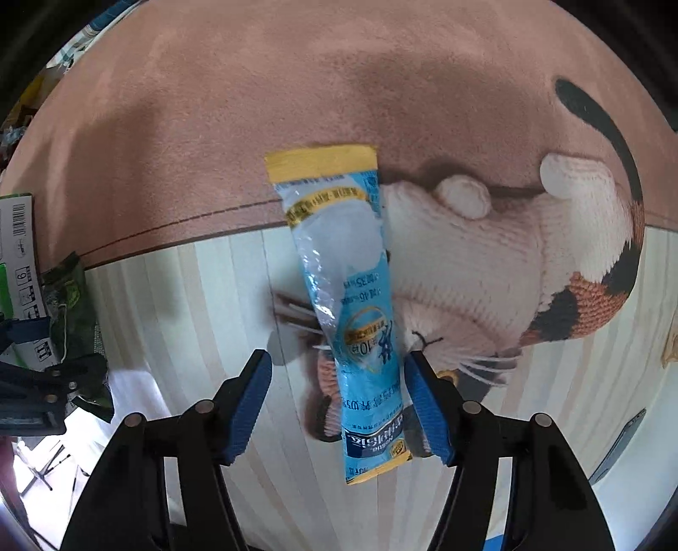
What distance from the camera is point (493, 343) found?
10.9 centimetres

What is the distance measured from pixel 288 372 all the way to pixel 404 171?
0.10 metres

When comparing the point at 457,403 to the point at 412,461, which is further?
the point at 412,461

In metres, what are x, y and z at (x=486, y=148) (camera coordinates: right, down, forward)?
(0.064, -0.059, 0.087)

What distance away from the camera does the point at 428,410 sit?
0.273 ft

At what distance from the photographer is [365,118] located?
0.291 ft

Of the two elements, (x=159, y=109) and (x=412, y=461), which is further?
(x=412, y=461)

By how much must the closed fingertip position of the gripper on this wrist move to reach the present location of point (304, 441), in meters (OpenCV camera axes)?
(-0.021, 0.054, 0.004)

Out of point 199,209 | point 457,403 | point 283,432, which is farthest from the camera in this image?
point 283,432

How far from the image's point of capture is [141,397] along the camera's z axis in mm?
137

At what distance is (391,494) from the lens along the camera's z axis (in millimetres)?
149

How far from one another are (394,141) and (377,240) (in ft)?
0.14

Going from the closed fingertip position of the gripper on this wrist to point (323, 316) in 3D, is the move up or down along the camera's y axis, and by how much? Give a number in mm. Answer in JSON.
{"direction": "up", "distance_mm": 25}

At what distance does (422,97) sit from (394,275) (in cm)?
7.9

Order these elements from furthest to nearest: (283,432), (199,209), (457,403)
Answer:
(283,432)
(199,209)
(457,403)

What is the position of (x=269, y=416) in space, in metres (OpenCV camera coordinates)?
(-0.038, 0.072, 0.129)

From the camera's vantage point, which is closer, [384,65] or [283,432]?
[384,65]

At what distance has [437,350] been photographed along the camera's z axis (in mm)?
111

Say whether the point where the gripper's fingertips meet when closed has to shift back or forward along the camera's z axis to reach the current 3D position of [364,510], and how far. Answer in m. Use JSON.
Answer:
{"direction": "forward", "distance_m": 0.027}

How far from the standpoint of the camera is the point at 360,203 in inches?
3.80

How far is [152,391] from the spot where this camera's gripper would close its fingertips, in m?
0.13

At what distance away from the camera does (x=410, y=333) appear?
0.367ft

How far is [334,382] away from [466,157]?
0.12m

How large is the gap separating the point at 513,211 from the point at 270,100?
116 millimetres

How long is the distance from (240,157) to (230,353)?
0.300 feet

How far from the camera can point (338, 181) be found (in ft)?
0.30

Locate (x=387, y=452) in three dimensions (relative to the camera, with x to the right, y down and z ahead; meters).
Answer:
(0.026, 0.088, 0.117)
